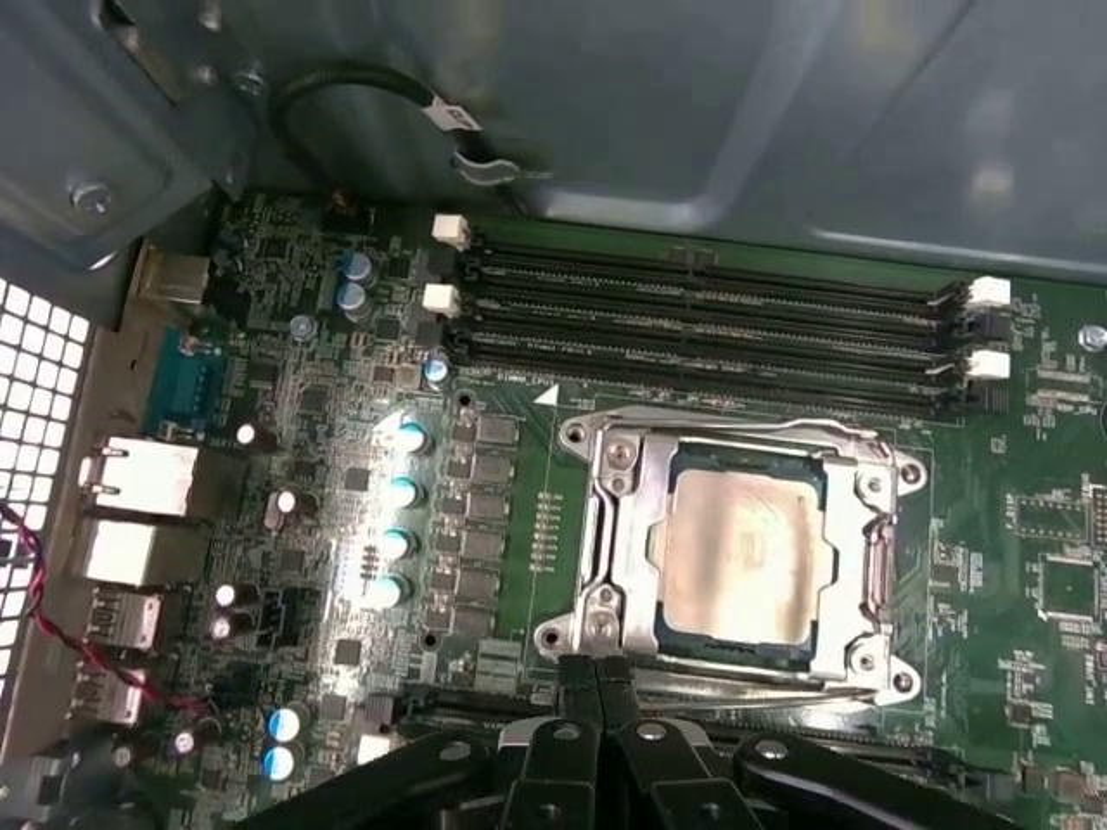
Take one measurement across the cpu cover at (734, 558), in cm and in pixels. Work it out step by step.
True size ≈ 7.6 cm
Opposite edges: (724, 708), (744, 422)
Apparent size = √((744 − 724)² + (708 − 422)²) = 287 px
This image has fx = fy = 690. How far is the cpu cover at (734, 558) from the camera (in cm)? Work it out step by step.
Depth = focal length × true size / apparent size = 690 × 7.6 / 287 = 18.3 cm
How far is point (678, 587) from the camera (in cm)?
17.8
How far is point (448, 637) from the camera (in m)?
0.183
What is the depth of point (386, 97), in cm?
15.7
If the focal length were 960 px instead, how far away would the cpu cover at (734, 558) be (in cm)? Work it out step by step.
Depth = focal length × true size / apparent size = 960 × 7.6 / 287 = 25.4 cm
